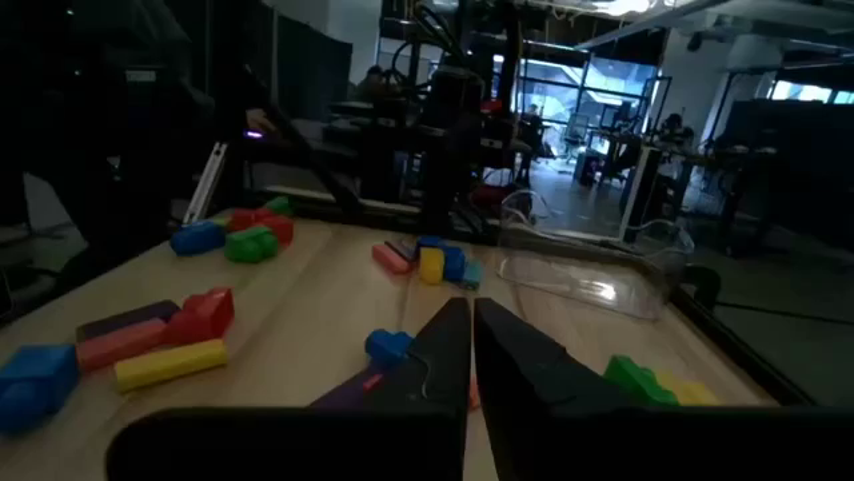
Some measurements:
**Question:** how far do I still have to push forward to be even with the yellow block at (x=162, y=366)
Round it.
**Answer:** Counting only the direction the gripper points, the yellow block at (x=162, y=366) is ahead of the jaw tips by 7 inches.

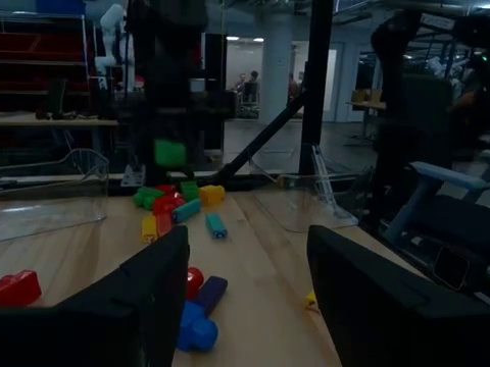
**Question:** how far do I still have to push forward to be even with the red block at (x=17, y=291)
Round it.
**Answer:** Counting only the direction the gripper points, the red block at (x=17, y=291) is ahead of the jaw tips by 8 inches.

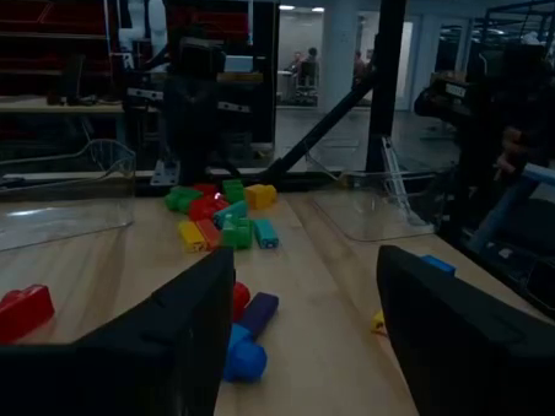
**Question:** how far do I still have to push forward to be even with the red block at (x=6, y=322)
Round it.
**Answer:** Counting only the direction the gripper points, the red block at (x=6, y=322) is ahead of the jaw tips by 8 inches.

